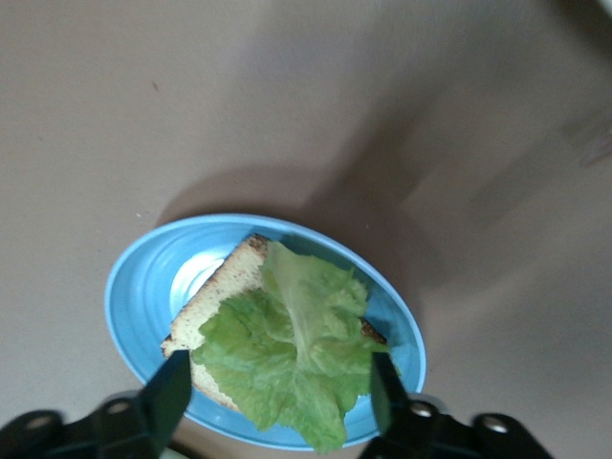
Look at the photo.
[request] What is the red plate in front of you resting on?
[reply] The plate is blue, and it's on a plain, pale surface.
[request] Between the spot at (183, 62) and the lettuce at (297, 345), which is further from where the shot was taken?
[reply] The lettuce at (297, 345).
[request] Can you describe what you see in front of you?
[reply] A blue oval plate sits on a plain, pale surface, holding bread with a green lettuce leaf on top. Two dark gripper fingers reach in from the bottom edge, and soft shadows fall across the surface.
[request] In this picture, how far from the camera is the spot at (167, 120) in millimetres? A rough figure will do.
[reply] ~187 mm.
[request] depth of the bread at (225, 292)
[millimetres] A rough figure will do.
[reply] ~216 mm.
[request] Compared with the spot at (350, 273), is the plate at (135, 288) closer to the camera? Yes or no?
[reply] No.
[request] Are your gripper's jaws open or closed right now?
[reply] They're open.
